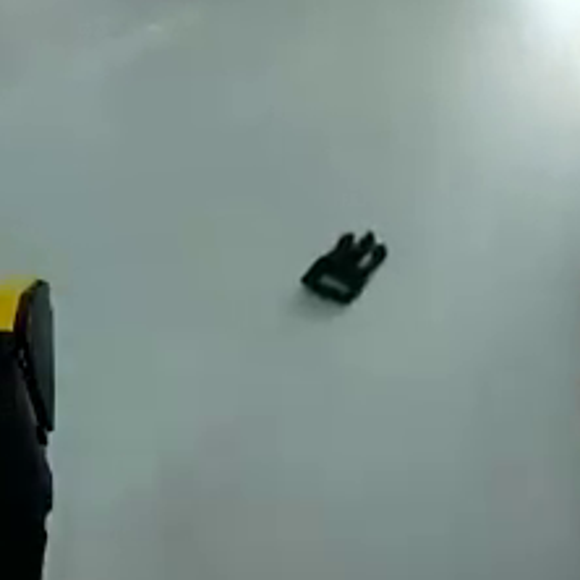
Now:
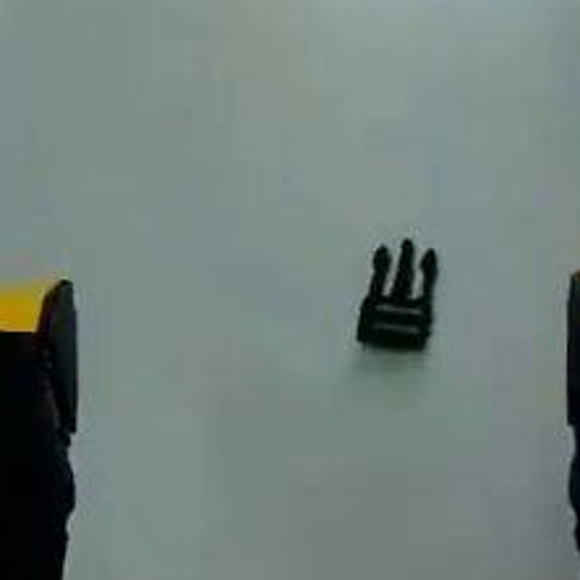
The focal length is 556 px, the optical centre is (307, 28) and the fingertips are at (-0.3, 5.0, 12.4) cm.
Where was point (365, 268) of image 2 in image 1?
[329, 244]
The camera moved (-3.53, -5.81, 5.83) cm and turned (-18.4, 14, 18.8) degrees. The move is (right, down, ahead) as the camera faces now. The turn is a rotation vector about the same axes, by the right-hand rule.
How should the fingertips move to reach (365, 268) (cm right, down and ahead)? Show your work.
Same point in image 1: (329, 244)
Lens distortion: large, but it mostly cancels out here
With the camera's turn undone = (329, 244) rotated by (18.4, -14, -18.8) degrees = (233, 63)
Shift in y = 63 − 268 = -205 px
Pixels from centre = 63 − 28 = 35 px
Depth = (focal length × move down − pixels from centre × move ahead) ÷ shift = (556 × (-5.81) − 35 × 5.83) ÷ (-205) = (-3230.36 − 204.05) ÷ (-205) = -3434.41 ÷ (-205) = 16.8 cm
Right of the camera ≈ 1.9 cm
Down from the camera ≈ 7.8 cm
Offset = (right, down, depth) − fingertips = (1.9, 7.8, 16.8) − (-0.3, 5.0, 12.4) = (2.2, 2.8, 4.4) cm
Would the fingertips close on that exact spot? no
